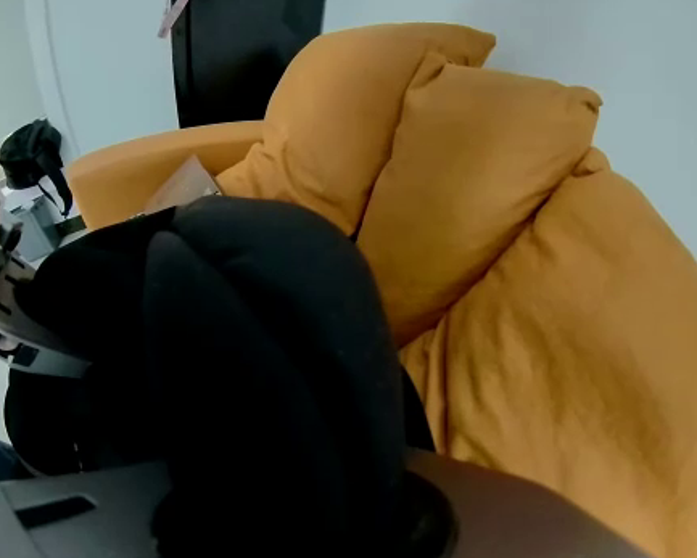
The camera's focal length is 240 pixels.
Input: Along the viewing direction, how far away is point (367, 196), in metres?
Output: 0.297 metres.
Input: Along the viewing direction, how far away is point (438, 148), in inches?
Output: 8.1 inches.
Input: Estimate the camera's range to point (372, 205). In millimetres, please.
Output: 280 millimetres.
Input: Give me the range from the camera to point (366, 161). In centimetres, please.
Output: 28.6 centimetres.
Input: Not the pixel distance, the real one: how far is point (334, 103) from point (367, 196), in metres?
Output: 0.142 metres.
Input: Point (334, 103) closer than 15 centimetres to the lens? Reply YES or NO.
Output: NO.
